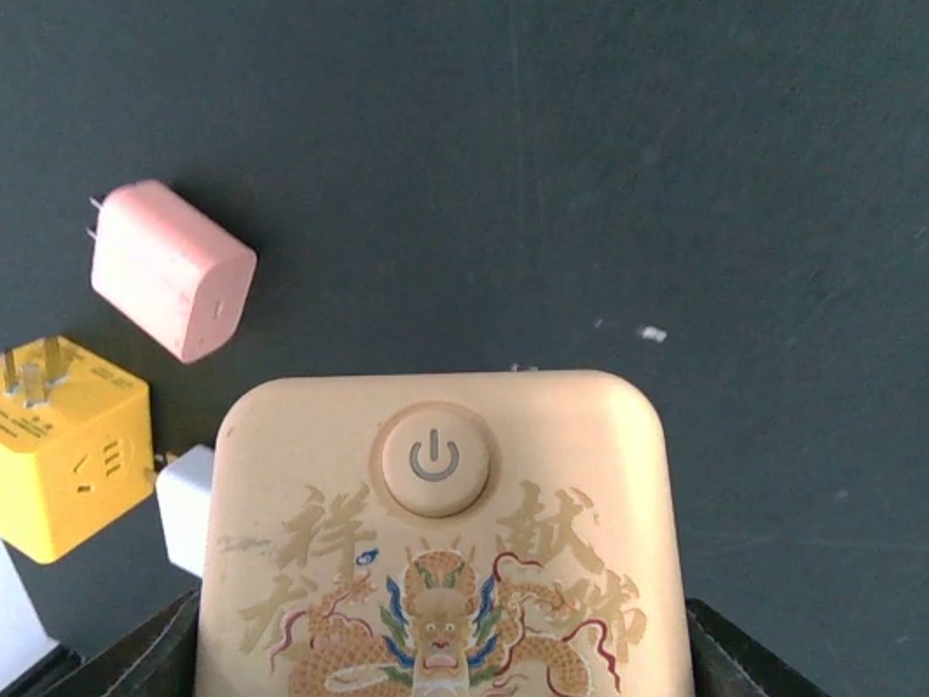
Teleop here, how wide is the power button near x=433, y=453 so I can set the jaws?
That'd be about 1.3 cm.
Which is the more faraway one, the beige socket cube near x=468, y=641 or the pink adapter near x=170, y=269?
the pink adapter
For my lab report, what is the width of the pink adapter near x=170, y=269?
Somewhere near 5.4 cm.
